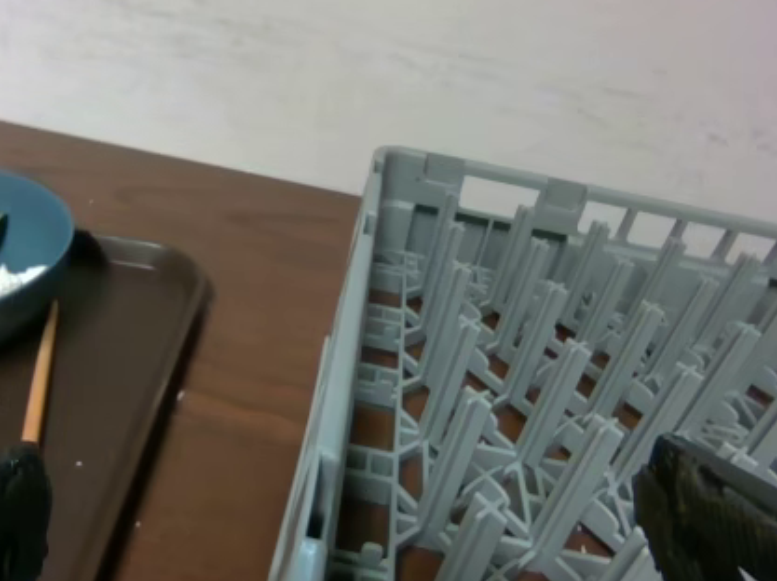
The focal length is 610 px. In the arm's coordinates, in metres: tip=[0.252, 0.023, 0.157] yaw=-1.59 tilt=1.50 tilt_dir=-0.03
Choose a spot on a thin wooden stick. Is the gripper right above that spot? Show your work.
Thin wooden stick: at (38, 391)
Going straight down, the gripper lands: below the picture
Error right in the picture ≈ -0.137 m
Error up in the picture ≈ 0.180 m
Picture right, in the arm's axes = (cos(yaw), sin(yaw)) = (cos(-1.59), sin(-1.59)) = (-0.019, -1.000)
Picture up, in the arm's axes = (-sin(yaw), cos(yaw)) = (1.000, -0.019)
Move = error right × picture right + error up × picture up = -0.137 × (-0.019, -1.000) + 0.180 × (1.000, -0.019) = (0.183, 0.134) m
Target = tip + move = (0.252, 0.023) + (0.183, 0.134) = (0.435, 0.157) m
Length of the move = √(0.183² + 0.134²) = 0.227 m
Lined up (within 0.02 m)? 0.227 ≥ 0.02, so no
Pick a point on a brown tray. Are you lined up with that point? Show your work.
Brown tray: at (135, 285)
Going straight down, the gripper lands: below the picture
Error right in the picture ≈ -0.121 m
Error up in the picture ≈ 0.298 m
Picture right, in the arm's axes = (cos(yaw), sin(yaw)) = (cos(-1.59), sin(-1.59)) = (-0.019, -1.000)
Picture up, in the arm's axes = (-sin(yaw), cos(yaw)) = (1.000, -0.019)
Move = error right × picture right + error up × picture up = -0.121 × (-0.019, -1.000) + 0.298 × (1.000, -0.019) = (0.300, 0.115) m
Target = tip + move = (0.252, 0.023) + (0.300, 0.115) = (0.552, 0.138) m
Length of the move = √(0.300² + 0.115²) = 0.321 m
Lined up (within 0.02 m)? 0.321 ≥ 0.02, so no
